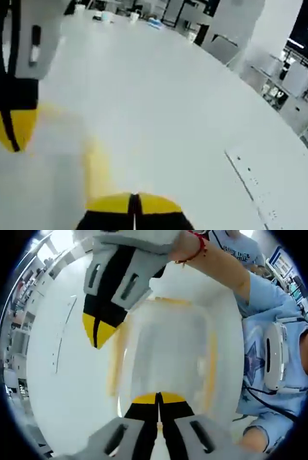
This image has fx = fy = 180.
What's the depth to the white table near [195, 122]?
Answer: roughly 0.400 m
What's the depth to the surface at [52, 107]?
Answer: roughly 0.274 m
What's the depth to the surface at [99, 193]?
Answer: roughly 0.193 m
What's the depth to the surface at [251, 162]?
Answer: roughly 0.355 m
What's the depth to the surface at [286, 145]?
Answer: roughly 0.511 m
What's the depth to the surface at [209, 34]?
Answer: roughly 3.184 m
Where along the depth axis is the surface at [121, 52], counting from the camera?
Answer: roughly 0.595 m
